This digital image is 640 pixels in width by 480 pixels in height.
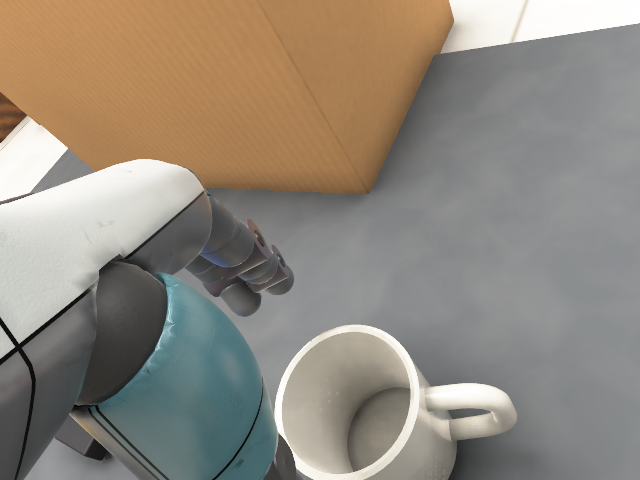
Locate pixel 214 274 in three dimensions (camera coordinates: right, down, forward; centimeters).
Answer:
(-5.5, 1.8, 23.7)

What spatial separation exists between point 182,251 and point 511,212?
0.283 metres

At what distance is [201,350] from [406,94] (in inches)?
16.65

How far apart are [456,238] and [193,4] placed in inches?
10.12

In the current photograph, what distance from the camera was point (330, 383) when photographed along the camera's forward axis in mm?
266

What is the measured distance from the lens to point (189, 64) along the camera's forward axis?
1.224 feet

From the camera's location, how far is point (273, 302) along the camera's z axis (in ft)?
1.308

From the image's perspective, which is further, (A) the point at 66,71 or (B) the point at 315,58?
(A) the point at 66,71

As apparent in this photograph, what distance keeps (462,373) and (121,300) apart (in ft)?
0.820

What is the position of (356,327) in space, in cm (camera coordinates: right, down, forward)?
(1.9, 4.6, 23.6)

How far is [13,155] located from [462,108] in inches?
41.89

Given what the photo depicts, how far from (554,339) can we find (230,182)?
1.223 ft

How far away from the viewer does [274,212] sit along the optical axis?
47.3cm

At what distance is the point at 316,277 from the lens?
1.289ft

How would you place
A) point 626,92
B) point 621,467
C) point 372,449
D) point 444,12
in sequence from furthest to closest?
1. point 444,12
2. point 626,92
3. point 372,449
4. point 621,467

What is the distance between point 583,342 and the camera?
0.267 meters

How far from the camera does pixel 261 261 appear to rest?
0.681 feet

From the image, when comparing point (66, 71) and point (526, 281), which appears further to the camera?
point (66, 71)

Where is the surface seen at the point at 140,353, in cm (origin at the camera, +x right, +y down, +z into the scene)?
(-3.6, 2.2, 8.9)

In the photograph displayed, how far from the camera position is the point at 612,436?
235 millimetres

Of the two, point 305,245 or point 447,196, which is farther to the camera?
point 305,245

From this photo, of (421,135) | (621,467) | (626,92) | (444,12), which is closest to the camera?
(621,467)

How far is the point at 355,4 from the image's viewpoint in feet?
1.235
